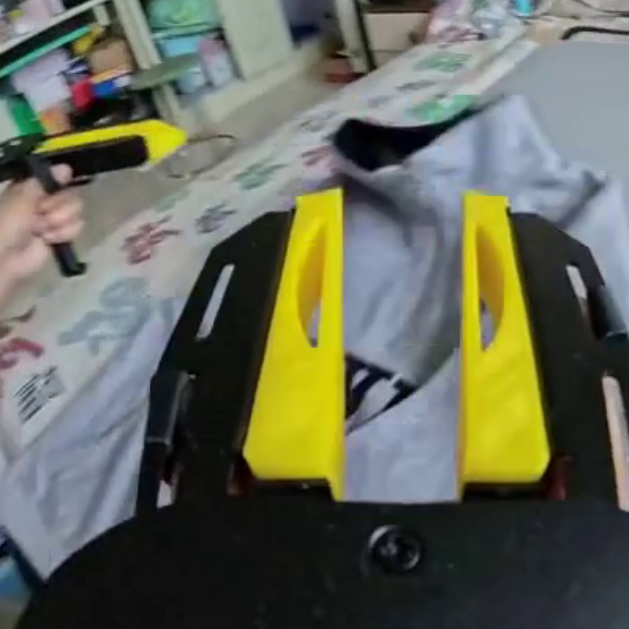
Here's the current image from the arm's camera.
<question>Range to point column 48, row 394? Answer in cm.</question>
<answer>79.5 centimeters</answer>
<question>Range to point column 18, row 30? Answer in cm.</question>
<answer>208.3 centimeters</answer>
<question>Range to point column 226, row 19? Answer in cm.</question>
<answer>278.1 centimeters</answer>
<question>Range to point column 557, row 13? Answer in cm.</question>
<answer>146.4 centimeters</answer>
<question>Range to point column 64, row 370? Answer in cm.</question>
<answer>82.7 centimeters</answer>
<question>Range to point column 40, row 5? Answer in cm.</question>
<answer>209.8 centimeters</answer>
